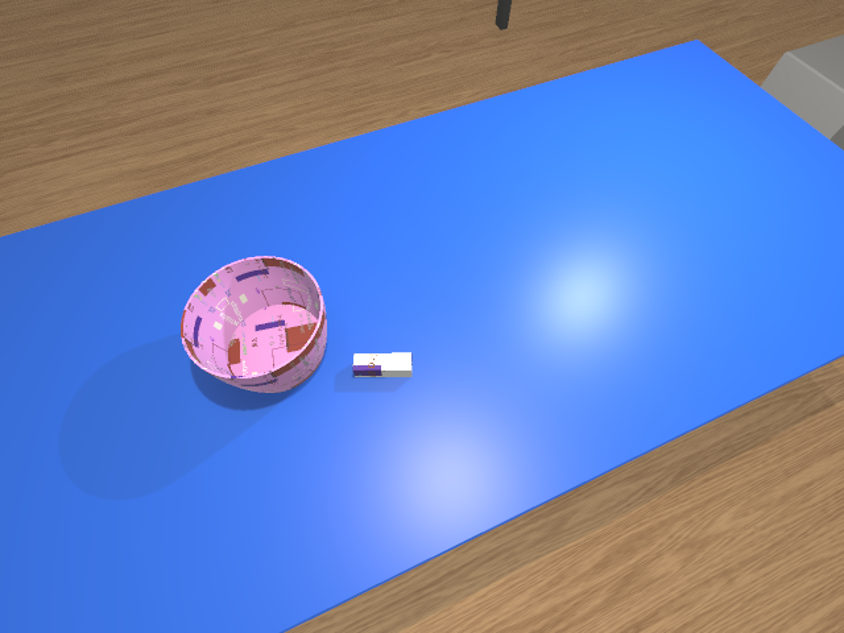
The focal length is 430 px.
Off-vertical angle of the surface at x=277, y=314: 90 deg
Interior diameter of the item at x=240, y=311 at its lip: 0.136 metres
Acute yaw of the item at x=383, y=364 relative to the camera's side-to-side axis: 0 deg
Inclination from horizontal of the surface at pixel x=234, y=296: 80 deg
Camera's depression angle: 61 deg
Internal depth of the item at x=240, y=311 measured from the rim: 0.078 metres
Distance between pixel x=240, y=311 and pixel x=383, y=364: 0.185 metres
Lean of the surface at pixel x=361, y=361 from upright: 90 deg
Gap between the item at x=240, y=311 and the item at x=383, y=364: 0.033 metres
